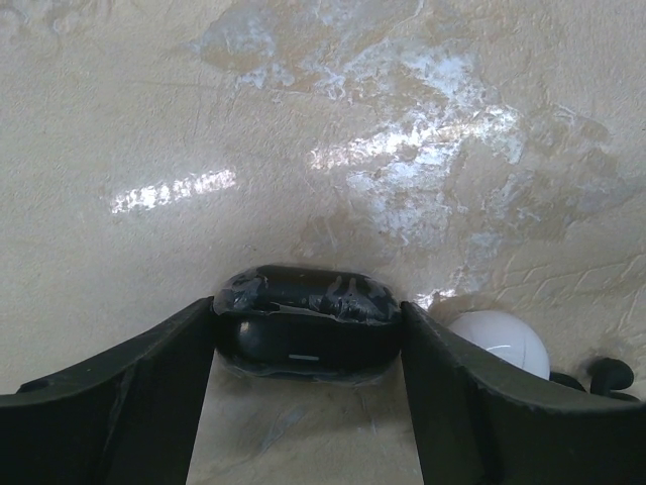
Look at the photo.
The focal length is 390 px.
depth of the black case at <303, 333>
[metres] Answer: 0.124m.
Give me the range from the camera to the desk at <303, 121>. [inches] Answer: 5.8in.
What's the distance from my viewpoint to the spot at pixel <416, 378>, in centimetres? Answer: 11.3cm.
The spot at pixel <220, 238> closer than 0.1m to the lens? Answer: Nope.
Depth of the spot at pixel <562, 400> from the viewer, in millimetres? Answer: 62mm.
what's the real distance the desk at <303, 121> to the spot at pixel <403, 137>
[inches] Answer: 1.5in.
